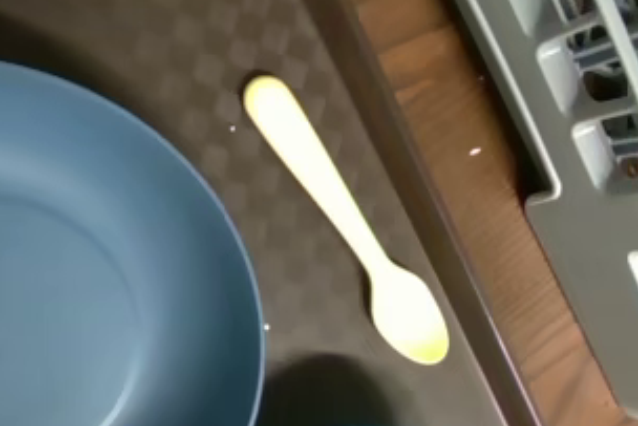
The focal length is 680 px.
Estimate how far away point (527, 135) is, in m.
0.353
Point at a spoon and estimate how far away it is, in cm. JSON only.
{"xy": [403, 307], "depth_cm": 34.4}
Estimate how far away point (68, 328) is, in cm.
28.5
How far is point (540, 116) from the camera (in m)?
0.325
